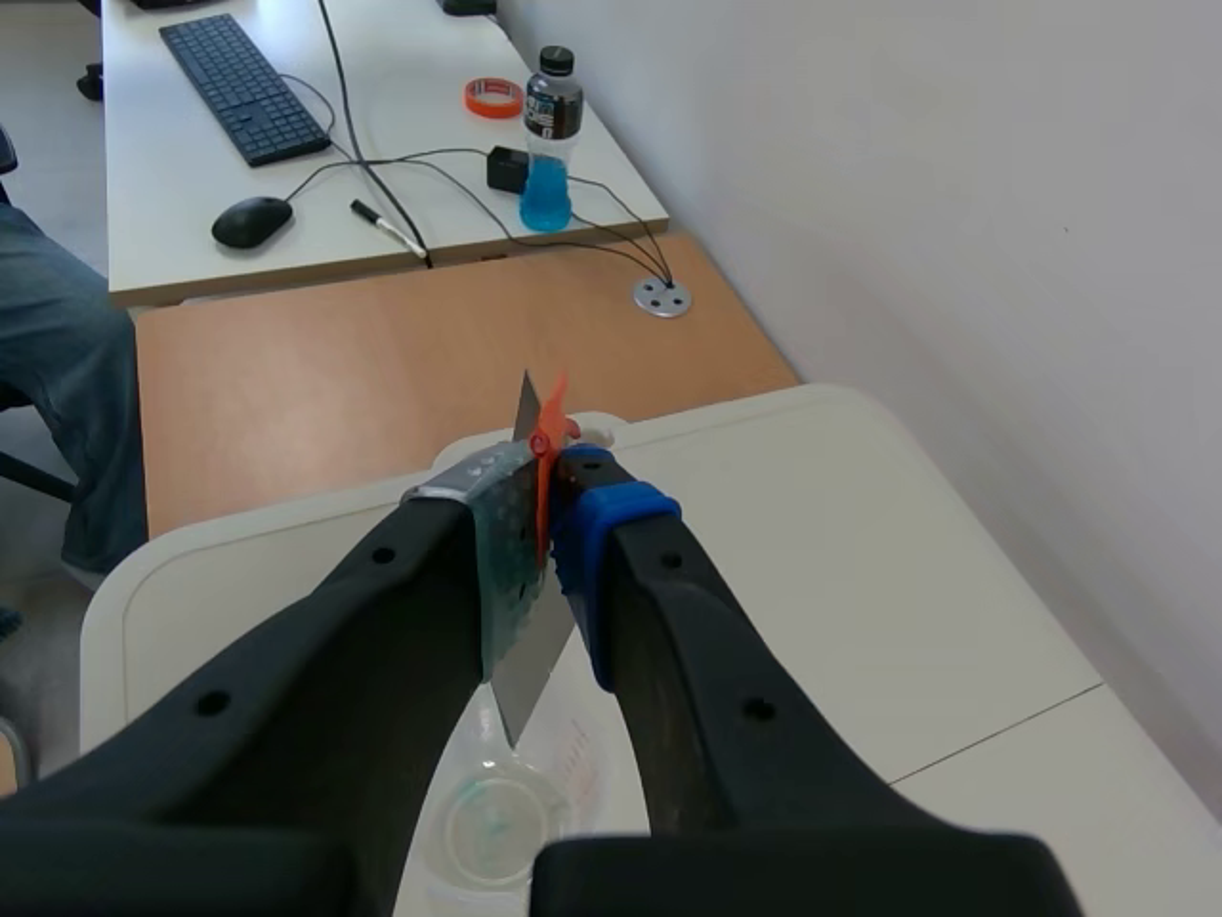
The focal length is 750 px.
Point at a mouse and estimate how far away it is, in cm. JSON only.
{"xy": [251, 224], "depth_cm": 87.9}
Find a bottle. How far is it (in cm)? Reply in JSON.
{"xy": [548, 144], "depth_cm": 90.2}
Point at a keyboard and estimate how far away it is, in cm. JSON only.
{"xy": [254, 90], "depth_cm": 105.9}
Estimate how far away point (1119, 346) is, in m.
0.535
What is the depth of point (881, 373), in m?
0.766
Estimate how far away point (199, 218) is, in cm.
89.9
